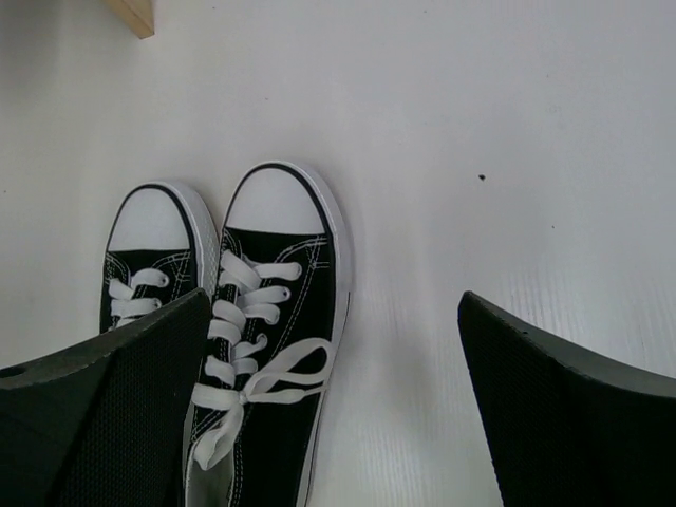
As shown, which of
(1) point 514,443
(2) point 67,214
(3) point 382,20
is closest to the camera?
(1) point 514,443

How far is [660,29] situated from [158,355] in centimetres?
36.0

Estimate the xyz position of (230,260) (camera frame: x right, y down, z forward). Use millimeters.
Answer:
(-65, 4, 249)

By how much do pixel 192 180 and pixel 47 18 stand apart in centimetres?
24.4

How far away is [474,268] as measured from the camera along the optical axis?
0.902ft

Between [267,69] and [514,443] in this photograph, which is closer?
[514,443]

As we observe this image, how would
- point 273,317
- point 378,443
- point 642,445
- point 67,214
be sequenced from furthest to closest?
point 67,214 > point 378,443 > point 273,317 > point 642,445

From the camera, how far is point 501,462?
112 mm

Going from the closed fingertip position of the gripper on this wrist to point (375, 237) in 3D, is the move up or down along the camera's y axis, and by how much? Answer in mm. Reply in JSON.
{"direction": "up", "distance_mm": 29}

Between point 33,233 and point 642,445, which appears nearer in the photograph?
point 642,445

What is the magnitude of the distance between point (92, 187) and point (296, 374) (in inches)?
10.12

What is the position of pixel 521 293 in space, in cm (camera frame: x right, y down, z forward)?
(11.8, 2.6, 26.6)

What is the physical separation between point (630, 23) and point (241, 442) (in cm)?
37.3

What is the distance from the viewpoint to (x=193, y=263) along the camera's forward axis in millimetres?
278

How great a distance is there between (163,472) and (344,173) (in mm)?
232

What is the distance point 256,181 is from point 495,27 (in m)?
0.208

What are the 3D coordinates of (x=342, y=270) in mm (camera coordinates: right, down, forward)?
(2, 12, 271)

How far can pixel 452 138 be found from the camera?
293 mm

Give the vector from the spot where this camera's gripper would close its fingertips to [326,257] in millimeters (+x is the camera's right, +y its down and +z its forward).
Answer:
(-5, -15, 115)

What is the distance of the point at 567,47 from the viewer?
28.7 centimetres

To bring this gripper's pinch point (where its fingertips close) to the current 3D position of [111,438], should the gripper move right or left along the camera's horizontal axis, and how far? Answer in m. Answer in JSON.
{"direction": "left", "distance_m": 0.046}

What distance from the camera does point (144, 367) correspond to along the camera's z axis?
0.333ft

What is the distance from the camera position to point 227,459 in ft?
0.789

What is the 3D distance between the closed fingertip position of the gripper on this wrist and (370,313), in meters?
0.139

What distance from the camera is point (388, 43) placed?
0.316 meters

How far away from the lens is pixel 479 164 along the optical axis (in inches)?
11.25
